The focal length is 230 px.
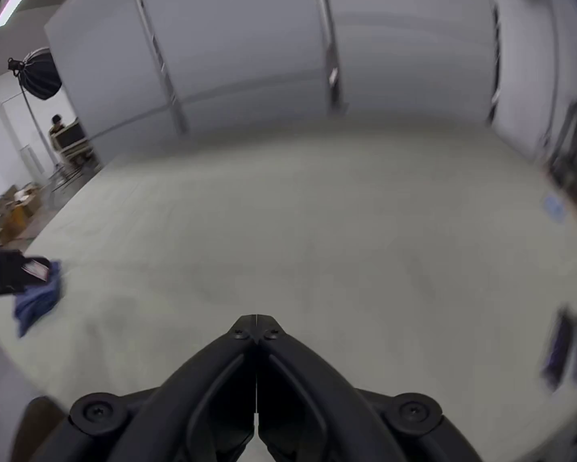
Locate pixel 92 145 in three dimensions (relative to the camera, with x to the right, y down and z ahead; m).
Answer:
(-1.640, -0.731, 1.365)

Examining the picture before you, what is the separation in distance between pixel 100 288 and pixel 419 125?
1101 millimetres

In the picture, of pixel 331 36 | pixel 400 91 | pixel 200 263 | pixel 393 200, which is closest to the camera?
pixel 200 263

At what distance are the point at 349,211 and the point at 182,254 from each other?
1.128 feet

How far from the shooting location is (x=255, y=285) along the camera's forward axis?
0.356 meters

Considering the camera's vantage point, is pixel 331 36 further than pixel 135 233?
Yes

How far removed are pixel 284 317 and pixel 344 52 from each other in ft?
4.304

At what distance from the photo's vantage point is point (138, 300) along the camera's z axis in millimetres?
344

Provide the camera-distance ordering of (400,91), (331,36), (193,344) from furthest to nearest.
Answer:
(400,91)
(331,36)
(193,344)

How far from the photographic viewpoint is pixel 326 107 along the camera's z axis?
4.057 ft

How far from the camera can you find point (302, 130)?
0.783 meters

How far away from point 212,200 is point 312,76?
40.76 inches

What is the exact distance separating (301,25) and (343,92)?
1.481 feet

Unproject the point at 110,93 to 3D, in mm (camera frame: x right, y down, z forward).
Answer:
(-1231, -989, 1082)

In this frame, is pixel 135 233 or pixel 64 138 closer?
pixel 135 233

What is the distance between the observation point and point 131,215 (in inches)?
21.30

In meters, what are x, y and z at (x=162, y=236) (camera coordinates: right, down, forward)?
(-0.282, 0.015, 0.464)

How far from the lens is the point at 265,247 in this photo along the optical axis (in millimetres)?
410

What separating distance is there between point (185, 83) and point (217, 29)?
39.7cm

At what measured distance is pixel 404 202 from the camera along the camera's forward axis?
446mm

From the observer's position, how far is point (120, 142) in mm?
1368

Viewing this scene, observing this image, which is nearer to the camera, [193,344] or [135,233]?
[193,344]

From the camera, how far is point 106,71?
3.167 ft
